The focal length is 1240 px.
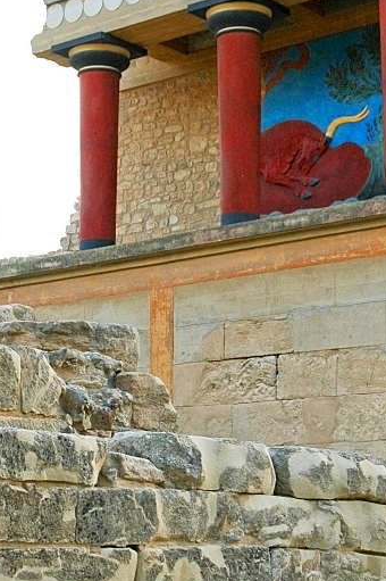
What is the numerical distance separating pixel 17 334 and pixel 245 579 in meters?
2.44

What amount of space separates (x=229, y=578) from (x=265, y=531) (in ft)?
1.11

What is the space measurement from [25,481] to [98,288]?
778 centimetres

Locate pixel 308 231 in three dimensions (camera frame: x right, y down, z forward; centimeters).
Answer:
(98, -50, 1053)

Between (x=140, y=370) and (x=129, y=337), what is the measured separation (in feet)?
13.7

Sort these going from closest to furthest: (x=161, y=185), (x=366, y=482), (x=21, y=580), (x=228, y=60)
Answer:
1. (x=21, y=580)
2. (x=366, y=482)
3. (x=228, y=60)
4. (x=161, y=185)

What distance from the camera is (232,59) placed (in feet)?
40.0

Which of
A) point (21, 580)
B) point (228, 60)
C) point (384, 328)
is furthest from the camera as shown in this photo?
point (228, 60)

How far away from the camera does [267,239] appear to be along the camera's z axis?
10815mm

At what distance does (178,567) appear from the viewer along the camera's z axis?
4.62 m

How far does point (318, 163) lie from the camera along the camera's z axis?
13056 millimetres

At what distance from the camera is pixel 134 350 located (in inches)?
290

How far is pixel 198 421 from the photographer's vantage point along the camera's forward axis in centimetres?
1085

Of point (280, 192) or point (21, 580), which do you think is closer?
point (21, 580)

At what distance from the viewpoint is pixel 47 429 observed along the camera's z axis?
549 centimetres

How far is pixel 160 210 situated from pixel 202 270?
348cm

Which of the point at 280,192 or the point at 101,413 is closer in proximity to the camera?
the point at 101,413

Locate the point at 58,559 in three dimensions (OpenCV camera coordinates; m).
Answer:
(-0.45, 0.90, 4.18)

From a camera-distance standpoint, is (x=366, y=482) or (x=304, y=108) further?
(x=304, y=108)

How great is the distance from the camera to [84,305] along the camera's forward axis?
39.3 ft

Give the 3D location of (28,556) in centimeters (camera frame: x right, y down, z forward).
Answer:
(-54, 87, 409)

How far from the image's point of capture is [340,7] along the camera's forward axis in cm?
1309

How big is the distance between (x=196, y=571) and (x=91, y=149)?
8981 mm
